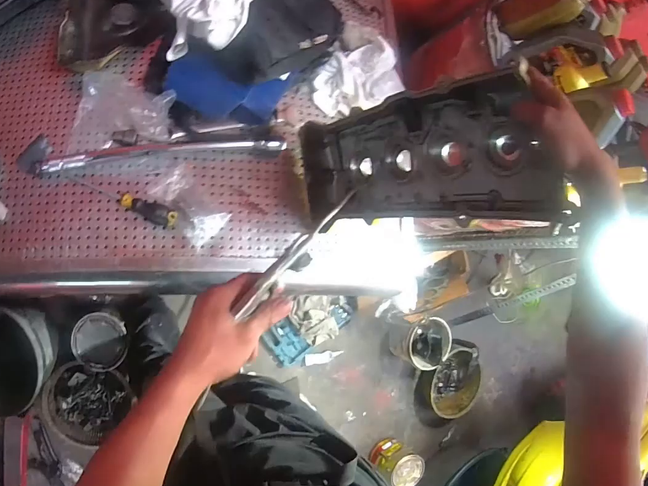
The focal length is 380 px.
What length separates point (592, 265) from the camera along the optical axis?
30.1 cm

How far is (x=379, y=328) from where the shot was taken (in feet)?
4.72

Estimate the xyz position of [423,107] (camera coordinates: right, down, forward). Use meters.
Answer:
(0.131, -0.177, 0.457)

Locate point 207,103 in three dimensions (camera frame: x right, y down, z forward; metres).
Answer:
(-0.195, -0.253, 0.615)

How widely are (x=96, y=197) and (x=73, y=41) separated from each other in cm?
31.1

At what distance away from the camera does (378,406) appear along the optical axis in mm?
1455

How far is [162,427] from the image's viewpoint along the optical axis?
0.911 feet

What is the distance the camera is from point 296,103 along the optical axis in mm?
711

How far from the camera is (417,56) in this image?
892 millimetres

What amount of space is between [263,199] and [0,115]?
1.765 ft

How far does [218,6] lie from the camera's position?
479 millimetres

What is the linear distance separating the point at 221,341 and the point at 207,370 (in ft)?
0.10

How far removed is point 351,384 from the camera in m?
1.40

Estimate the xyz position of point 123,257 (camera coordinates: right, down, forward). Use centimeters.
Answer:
(-32.2, 1.6, 55.3)

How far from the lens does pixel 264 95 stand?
0.63m
